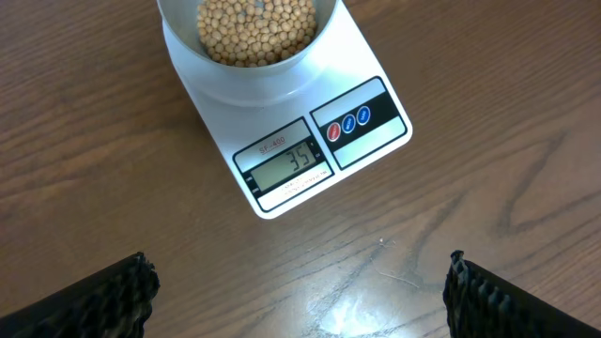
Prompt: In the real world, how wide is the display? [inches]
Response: Approx. 0.8 inches.

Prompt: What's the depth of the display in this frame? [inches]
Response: Approx. 9.9 inches.

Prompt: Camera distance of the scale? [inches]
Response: Approx. 9.9 inches.

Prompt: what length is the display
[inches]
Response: Approx. 2.1 inches.

